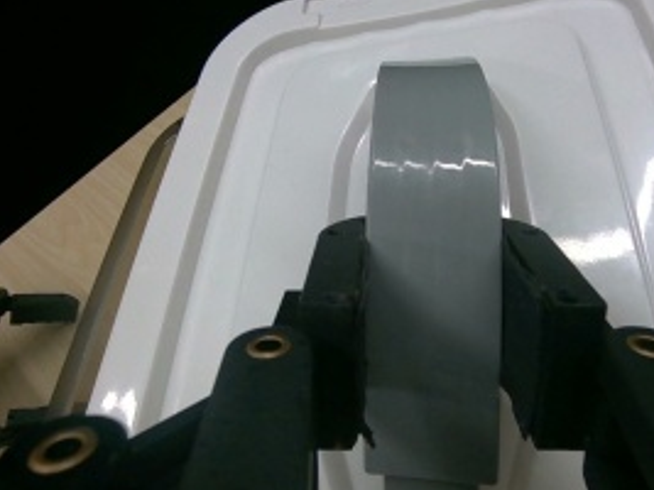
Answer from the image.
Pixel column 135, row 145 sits 51.4 cm from the camera.
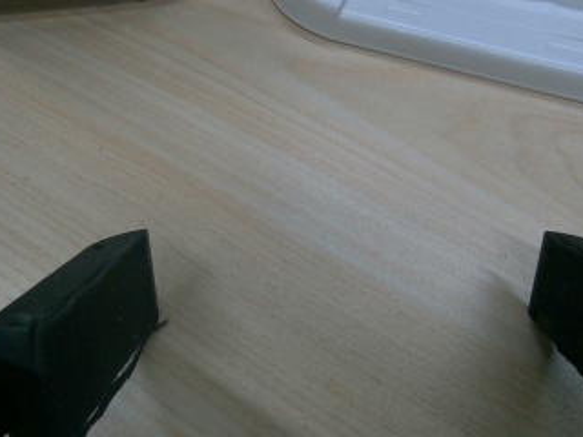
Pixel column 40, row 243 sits 10.9 cm from the camera.
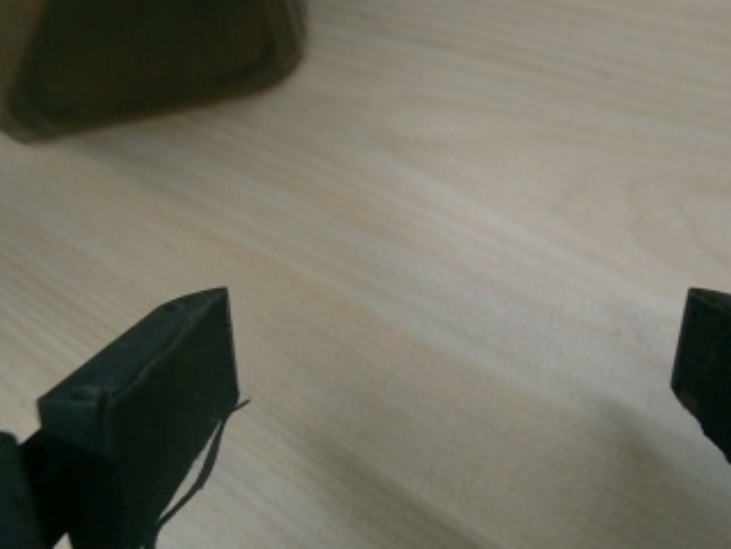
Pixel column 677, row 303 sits 11.6 cm from the camera.
